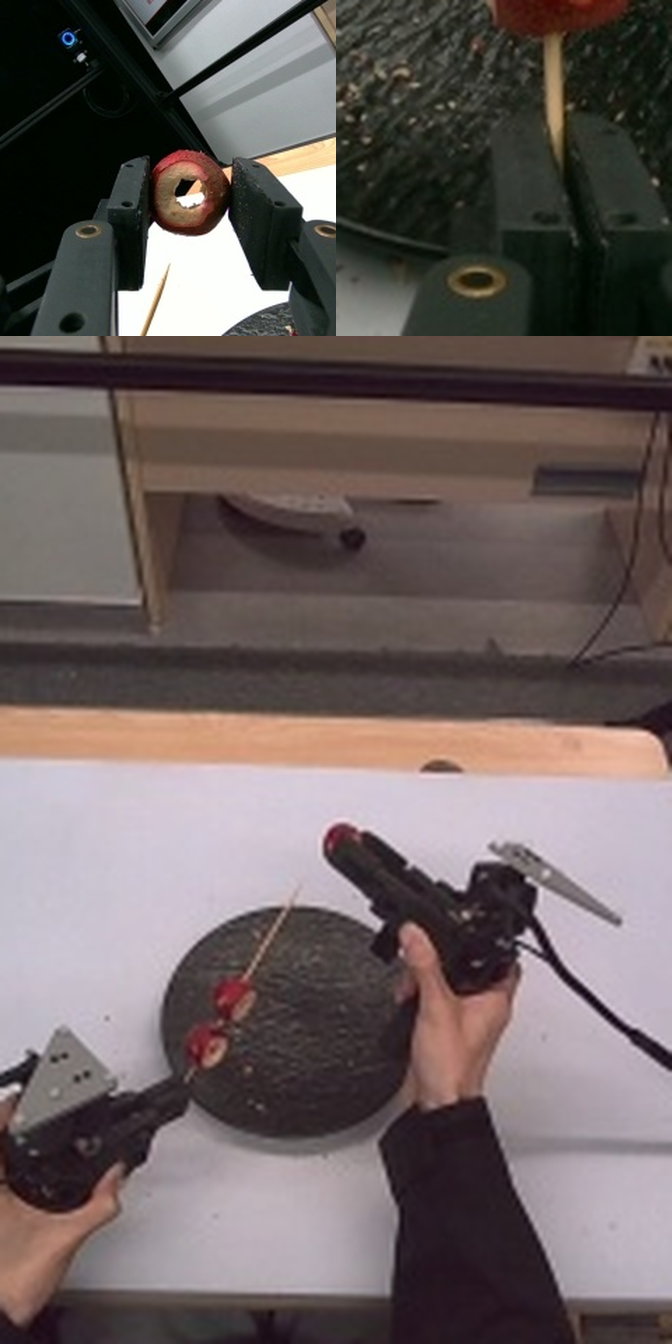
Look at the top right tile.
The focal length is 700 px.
(1) depth from camera for point x=517, y=241
Solution: 0.078 m
(2) Let me know the depth of point x=647, y=68.
Solution: 0.209 m
(3) When you look at this photo, can you tell me which of the two, point x=603, y=292 or point x=481, y=20, is positioned farther away from the camera that took it?
Solution: Point x=481, y=20
(4) depth of point x=632, y=247
Solution: 0.078 m
(5) Guess how far point x=587, y=276 is from the lens.
Solution: 0.082 m
